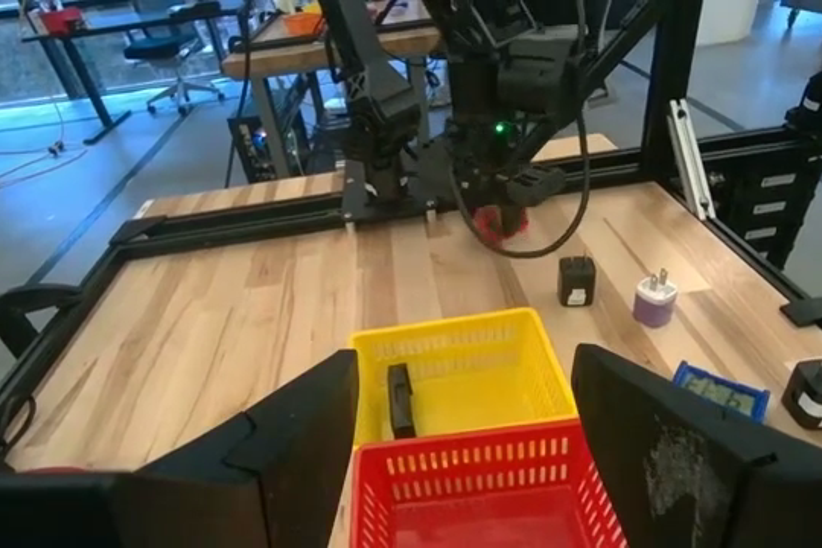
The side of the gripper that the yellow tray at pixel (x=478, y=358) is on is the right.
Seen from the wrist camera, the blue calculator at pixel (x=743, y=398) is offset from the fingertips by 22.3 cm to the right.
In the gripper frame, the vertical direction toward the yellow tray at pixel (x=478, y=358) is down.
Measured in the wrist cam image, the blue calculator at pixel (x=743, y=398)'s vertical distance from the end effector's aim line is 15.0 cm down.
